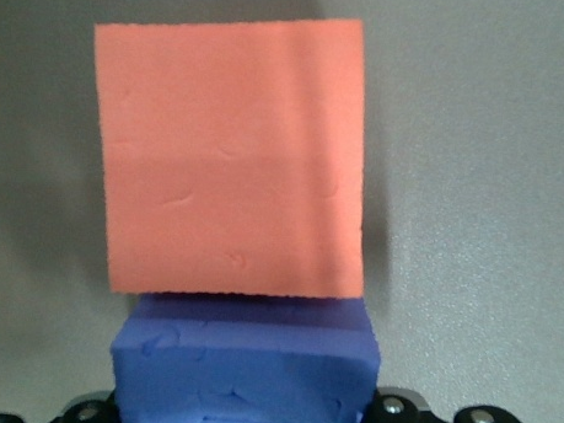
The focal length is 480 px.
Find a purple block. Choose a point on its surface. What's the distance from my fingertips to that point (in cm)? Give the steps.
Where the fingertips would meet: pixel (252, 358), depth ≈ 16.4 cm
Purple block: pixel (245, 386), depth ≈ 10.5 cm
Ahead = object depth − fingertip depth = 10.5 − 16.4 = -5.9 cm
Right of the fingertips ≈ 0.2 cm
Down from the fingertips ≈ -1.5 cm
Total distance = √(ahead² + right² + down²) = √((-5.9)² + 0.2² + (-1.5)²) = 6.1 cm
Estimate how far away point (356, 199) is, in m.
0.107
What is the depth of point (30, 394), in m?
0.185
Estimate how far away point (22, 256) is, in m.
0.177
